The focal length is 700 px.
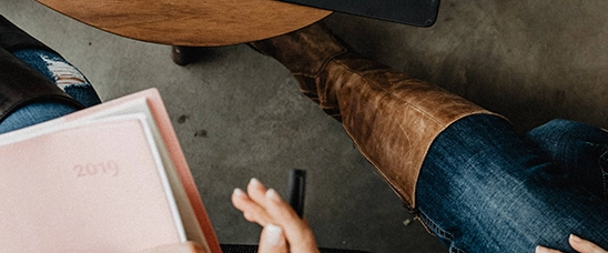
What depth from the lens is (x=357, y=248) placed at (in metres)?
1.62

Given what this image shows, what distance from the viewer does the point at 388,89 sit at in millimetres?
1278

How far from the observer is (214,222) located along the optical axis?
65.0 inches

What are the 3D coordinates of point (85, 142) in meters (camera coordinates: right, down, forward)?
(-0.25, 0.02, 0.89)

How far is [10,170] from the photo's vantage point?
36.5 inches

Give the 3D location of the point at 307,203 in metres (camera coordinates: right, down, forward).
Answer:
(0.01, 0.17, 1.63)

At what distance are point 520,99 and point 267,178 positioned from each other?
23.9 inches

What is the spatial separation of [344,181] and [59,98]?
67 centimetres

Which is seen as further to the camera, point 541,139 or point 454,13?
point 454,13

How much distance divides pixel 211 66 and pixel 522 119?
721 mm

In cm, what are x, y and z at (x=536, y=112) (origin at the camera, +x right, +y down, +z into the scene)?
(54, -3, 158)

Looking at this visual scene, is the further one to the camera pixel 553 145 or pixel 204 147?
pixel 204 147

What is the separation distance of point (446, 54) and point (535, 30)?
0.22 metres

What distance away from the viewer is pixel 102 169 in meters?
0.90

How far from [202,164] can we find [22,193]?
2.39ft

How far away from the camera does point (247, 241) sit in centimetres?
163

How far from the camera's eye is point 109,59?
5.53 ft

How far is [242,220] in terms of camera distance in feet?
5.37

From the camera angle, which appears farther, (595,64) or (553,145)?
(595,64)

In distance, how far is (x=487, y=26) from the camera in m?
1.59

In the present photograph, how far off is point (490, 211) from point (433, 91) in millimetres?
281
